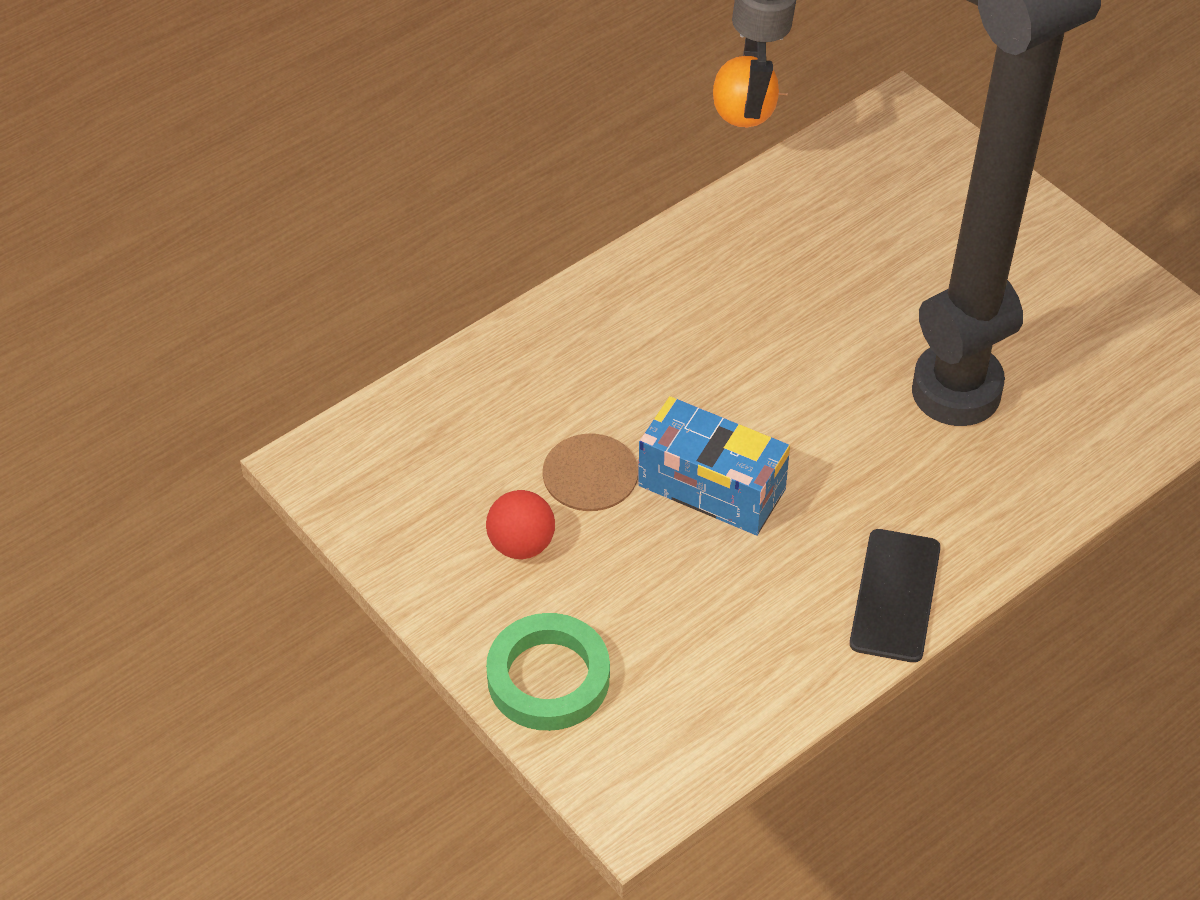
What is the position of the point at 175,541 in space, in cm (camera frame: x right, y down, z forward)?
(-62.6, 13.5, 328.4)

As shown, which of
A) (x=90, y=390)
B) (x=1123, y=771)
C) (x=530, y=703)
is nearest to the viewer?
(x=530, y=703)

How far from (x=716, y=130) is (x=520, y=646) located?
75.03 inches

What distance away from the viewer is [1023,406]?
2280 mm

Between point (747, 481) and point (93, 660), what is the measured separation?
1.364 m

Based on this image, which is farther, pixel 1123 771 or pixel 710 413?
pixel 1123 771

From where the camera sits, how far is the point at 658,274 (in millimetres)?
2396

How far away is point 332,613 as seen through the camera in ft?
10.510

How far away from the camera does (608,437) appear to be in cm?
225.1

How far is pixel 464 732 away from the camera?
10.103 ft

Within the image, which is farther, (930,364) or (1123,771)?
(1123,771)

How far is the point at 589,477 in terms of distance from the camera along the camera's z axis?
221.9 centimetres

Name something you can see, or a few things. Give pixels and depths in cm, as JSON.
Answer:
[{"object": "phone", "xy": [895, 595], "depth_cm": 212.4}, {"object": "coaster", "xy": [590, 472], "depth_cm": 222.3}]

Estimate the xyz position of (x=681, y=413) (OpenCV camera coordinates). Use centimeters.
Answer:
(8.0, -3.6, 218.1)

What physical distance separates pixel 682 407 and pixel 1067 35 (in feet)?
6.756

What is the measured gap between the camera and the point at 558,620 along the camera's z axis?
208.9cm

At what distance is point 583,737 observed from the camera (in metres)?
2.038

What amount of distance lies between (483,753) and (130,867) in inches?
19.43
